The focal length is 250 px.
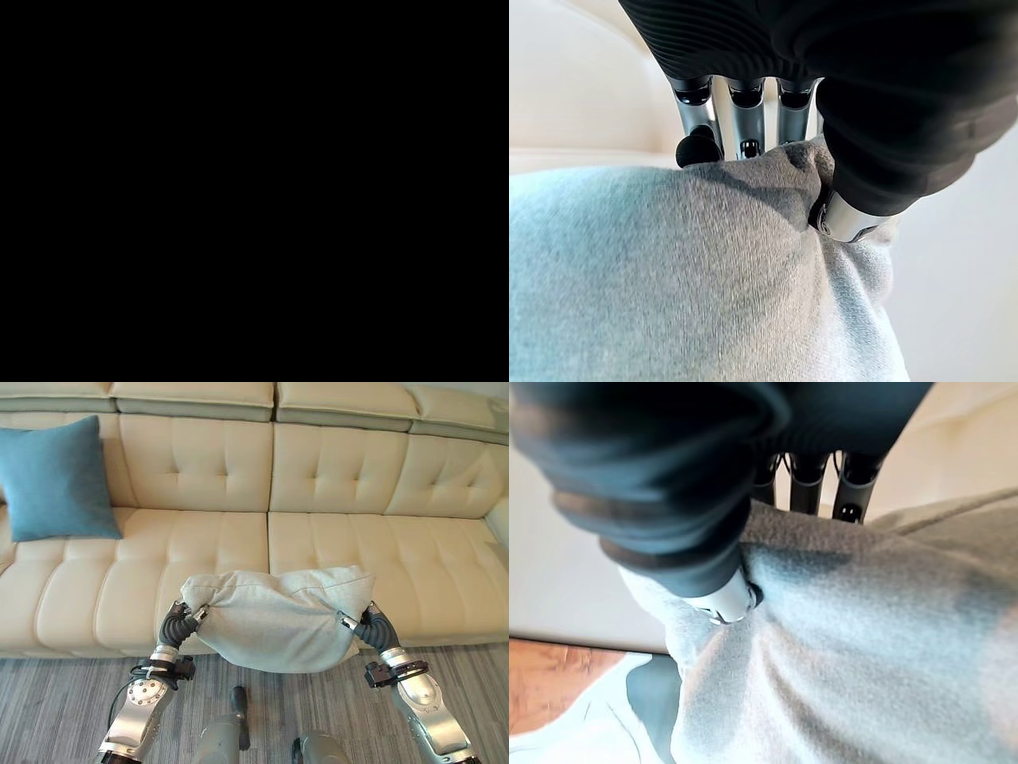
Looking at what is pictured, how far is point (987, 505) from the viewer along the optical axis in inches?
4.79

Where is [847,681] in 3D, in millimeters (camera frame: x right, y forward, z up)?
(46, 121, -46)

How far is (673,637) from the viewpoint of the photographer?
155 mm

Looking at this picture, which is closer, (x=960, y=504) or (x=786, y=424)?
(x=786, y=424)

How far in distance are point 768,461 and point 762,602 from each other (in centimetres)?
6.9

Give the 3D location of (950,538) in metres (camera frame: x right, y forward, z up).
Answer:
(0.092, 0.116, 0.022)

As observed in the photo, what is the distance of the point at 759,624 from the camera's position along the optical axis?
5.34 inches

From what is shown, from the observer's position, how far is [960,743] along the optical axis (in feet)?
0.35

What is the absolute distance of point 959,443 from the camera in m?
0.40

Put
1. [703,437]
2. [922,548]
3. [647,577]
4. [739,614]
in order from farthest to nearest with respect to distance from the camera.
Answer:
1. [739,614]
2. [922,548]
3. [647,577]
4. [703,437]

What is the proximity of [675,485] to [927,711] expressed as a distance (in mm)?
136

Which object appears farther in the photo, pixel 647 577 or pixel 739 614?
pixel 739 614

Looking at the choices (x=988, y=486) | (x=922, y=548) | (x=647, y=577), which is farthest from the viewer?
(x=988, y=486)

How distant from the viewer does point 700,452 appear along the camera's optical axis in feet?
0.14

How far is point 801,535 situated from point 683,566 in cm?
5.9

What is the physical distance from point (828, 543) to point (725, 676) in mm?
94

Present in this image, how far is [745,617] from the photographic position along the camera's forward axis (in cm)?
13.7

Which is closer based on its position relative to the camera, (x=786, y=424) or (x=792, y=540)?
(x=786, y=424)

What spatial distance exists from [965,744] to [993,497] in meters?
0.12

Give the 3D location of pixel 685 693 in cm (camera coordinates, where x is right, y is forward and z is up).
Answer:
(-4.2, 16.1, -6.9)

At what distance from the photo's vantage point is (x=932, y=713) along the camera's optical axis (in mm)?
111

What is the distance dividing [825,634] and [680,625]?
8.3 centimetres

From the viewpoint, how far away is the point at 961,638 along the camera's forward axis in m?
0.10
